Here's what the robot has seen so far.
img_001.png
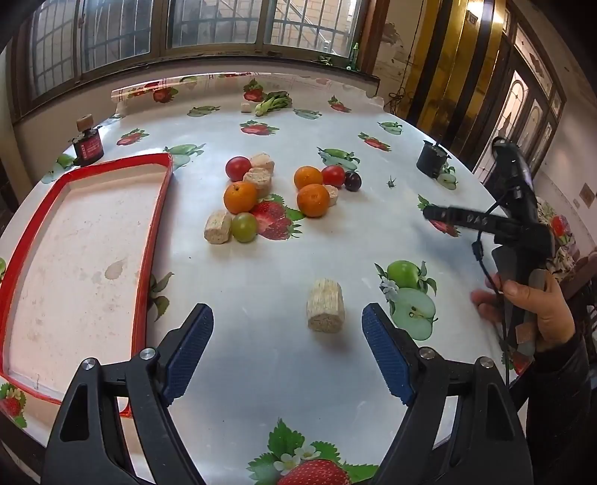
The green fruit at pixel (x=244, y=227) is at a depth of 208 mm.
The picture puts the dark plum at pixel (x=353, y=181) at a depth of 295 mm.
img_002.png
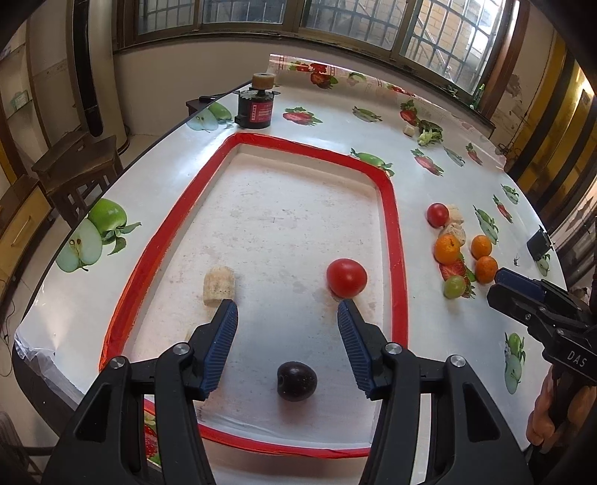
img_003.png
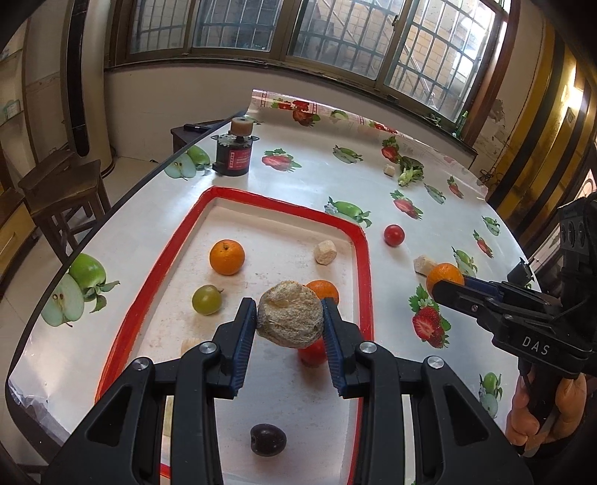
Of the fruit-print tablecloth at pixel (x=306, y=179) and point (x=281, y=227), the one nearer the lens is point (x=281, y=227).
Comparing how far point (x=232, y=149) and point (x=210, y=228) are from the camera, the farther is point (x=232, y=149).
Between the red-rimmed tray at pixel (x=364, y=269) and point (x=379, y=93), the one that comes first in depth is the red-rimmed tray at pixel (x=364, y=269).
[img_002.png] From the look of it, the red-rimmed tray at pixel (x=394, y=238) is 211 mm from the camera.
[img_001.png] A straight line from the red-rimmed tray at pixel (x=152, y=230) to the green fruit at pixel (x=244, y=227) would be 86 mm long.
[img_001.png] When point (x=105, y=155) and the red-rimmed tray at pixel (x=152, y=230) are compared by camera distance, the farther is point (x=105, y=155).
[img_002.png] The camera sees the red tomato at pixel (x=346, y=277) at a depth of 172 mm.
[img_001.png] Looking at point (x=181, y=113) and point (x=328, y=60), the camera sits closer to point (x=181, y=113).
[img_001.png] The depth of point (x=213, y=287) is 183 mm.
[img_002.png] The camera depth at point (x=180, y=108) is 1373 mm.
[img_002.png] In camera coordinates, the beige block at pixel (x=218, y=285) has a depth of 155 mm.
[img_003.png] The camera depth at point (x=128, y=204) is 236 mm.
